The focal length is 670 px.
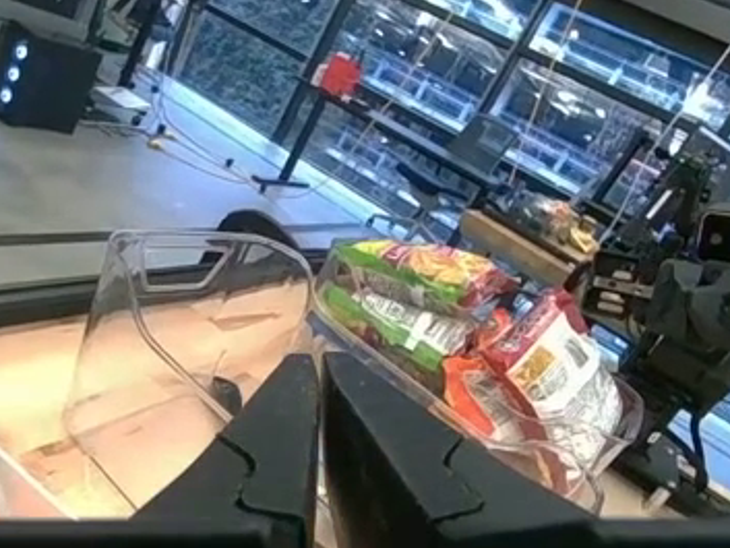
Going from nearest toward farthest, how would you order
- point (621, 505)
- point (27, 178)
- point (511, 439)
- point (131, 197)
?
point (511, 439) → point (621, 505) → point (27, 178) → point (131, 197)

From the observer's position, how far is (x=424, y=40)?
13.725 feet

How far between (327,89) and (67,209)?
210.7 centimetres

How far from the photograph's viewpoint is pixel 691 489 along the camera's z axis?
0.71 m

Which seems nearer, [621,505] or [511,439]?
[511,439]

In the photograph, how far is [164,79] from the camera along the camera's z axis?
453.2cm

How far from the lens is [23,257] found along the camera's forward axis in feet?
7.28

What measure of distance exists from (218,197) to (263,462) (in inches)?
152.88

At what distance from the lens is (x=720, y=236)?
0.59 m

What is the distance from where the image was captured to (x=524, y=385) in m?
0.48

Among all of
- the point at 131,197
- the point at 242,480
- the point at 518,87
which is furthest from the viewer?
the point at 518,87

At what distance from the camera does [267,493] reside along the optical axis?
0.203 feet

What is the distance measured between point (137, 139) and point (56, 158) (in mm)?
902

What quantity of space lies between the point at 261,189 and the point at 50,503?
412.3cm

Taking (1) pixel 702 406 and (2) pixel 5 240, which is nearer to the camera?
(1) pixel 702 406

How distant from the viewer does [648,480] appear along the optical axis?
0.71m

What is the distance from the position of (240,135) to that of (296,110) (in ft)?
1.49

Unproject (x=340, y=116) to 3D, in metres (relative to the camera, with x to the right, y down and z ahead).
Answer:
(-0.170, -1.010, 4.324)

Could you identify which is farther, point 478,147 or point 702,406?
point 478,147

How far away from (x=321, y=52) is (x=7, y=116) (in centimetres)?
198.0

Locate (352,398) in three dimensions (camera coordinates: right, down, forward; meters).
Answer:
(-0.002, 0.016, 0.087)

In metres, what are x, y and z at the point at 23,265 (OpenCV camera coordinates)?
(-1.173, -0.028, 2.163)

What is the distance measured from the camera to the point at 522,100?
4139 mm
